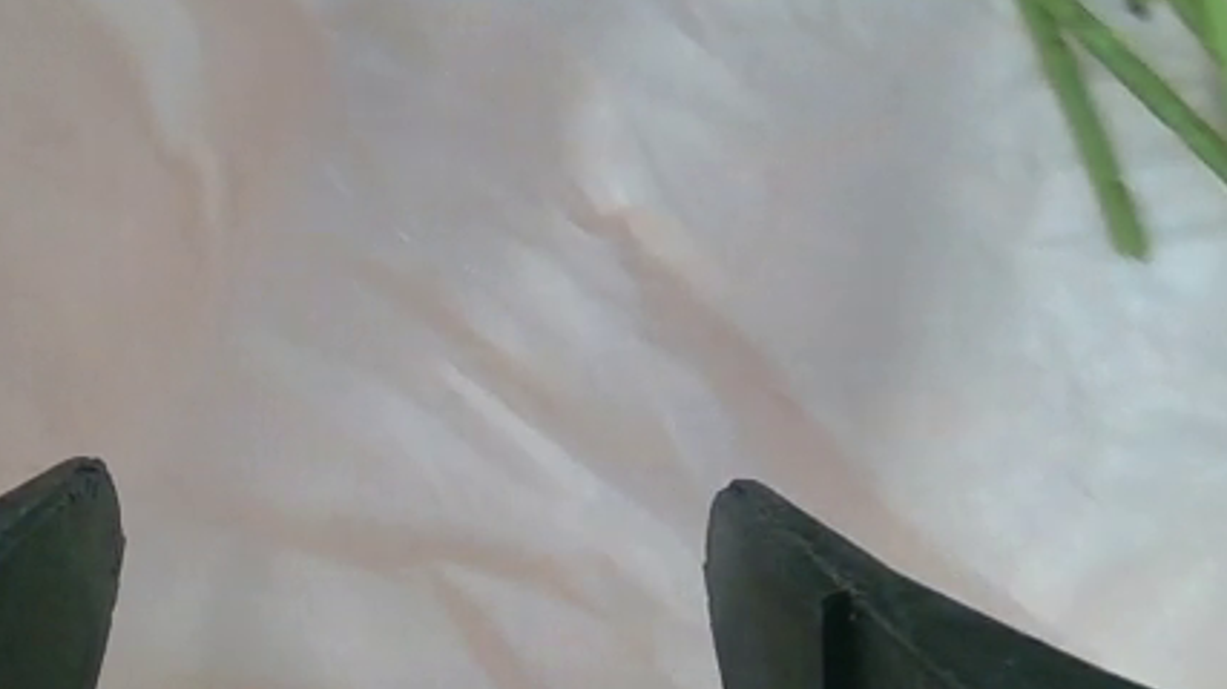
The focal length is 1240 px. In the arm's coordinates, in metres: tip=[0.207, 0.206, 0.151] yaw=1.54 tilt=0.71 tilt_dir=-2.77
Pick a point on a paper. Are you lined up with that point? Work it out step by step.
Paper: at (277, 76)
Going straight down, the gripper lands at: (637, 281)
Gap right in the picture ≈ -0.088 m
Gap up in the picture ≈ 0.045 m
Picture right, in the arm's axes = (cos(yaw), sin(yaw)) = (cos(1.54), sin(1.54)) = (0.031, 1.000)
Picture up, in the arm's axes = (-sin(yaw), cos(yaw)) = (-1.000, 0.031)
Move = gap right × picture right + gap up × picture up = -0.088 × (0.031, 1.000) + 0.045 × (-1.000, 0.031) = (-0.048, -0.087) m
Target = tip + move = (0.207, 0.206) + (-0.048, -0.087) = (0.159, 0.119) m
Length of the move = √((-0.048)² + (-0.087)²) = 0.099 m
Lined up (within 0.02 m)? 0.099 ≥ 0.02, so no
